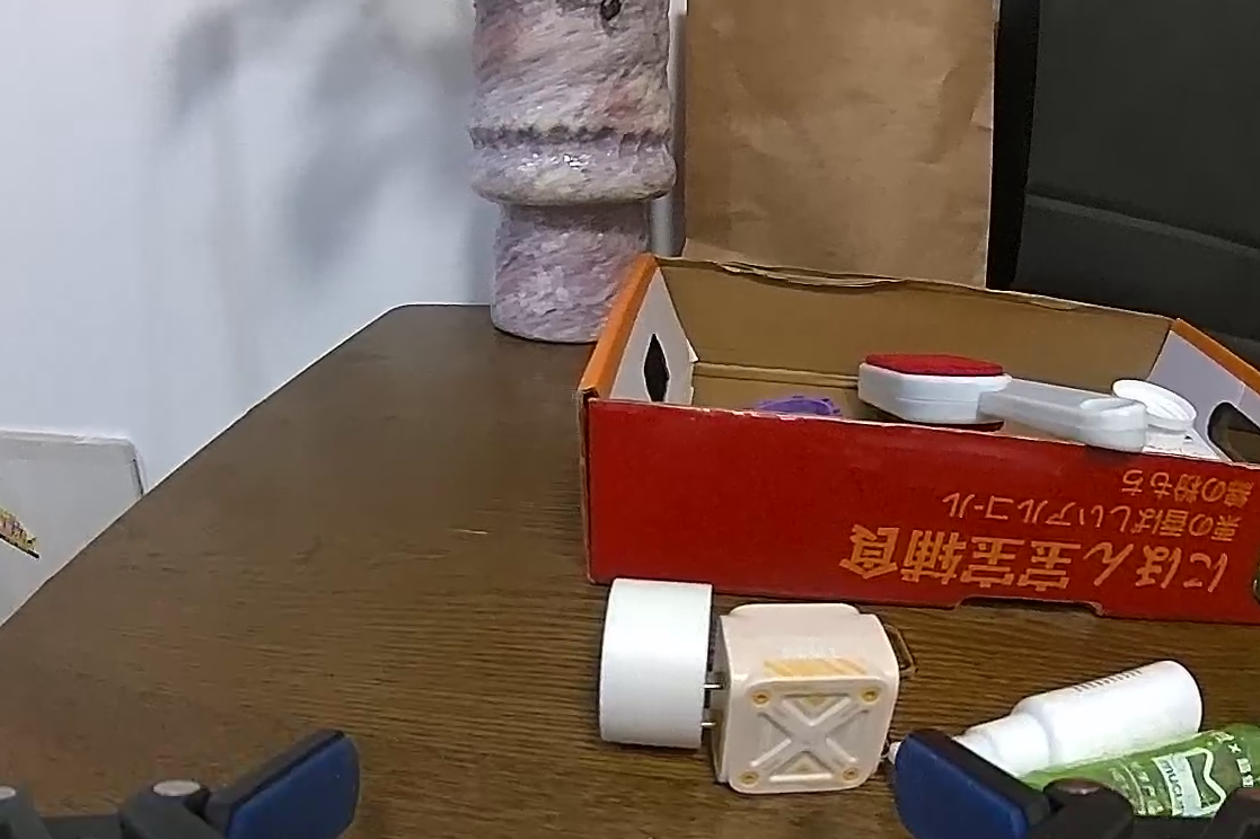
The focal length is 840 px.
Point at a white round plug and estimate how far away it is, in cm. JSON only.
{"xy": [651, 663], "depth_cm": 20.1}
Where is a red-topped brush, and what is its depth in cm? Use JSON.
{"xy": [927, 381], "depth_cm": 34.6}
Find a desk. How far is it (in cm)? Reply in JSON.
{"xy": [318, 567], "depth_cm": 30.6}
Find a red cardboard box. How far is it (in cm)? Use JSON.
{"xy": [972, 533], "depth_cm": 26.8}
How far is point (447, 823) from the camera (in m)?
0.204
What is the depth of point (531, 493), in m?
0.361
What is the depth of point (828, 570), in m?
0.282
